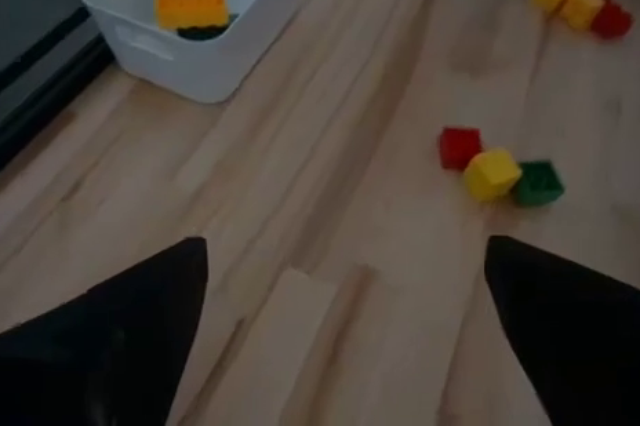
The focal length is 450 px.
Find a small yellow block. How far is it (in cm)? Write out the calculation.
Position in the image: (493, 173)
Endpoints: (467, 187), (515, 163)
Size in pixels = √((515 - 467)² + (187 - 163)²) = 54 px
Actual size ≈ 4.3 cm
Depth = focal length · actual size / size in pixels = 450 · 4.3 / 54 = 35.8 cm
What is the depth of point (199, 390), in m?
0.292
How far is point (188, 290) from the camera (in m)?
0.093
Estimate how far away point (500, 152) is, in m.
0.373
